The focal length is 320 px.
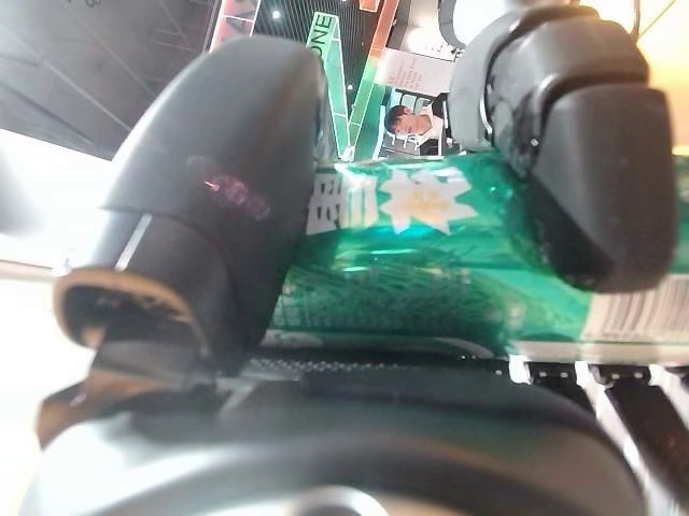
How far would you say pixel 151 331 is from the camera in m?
0.051

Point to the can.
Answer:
(431, 246)

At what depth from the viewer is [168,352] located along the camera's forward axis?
0.051 m

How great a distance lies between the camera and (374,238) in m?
0.072

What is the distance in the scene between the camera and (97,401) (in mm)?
50
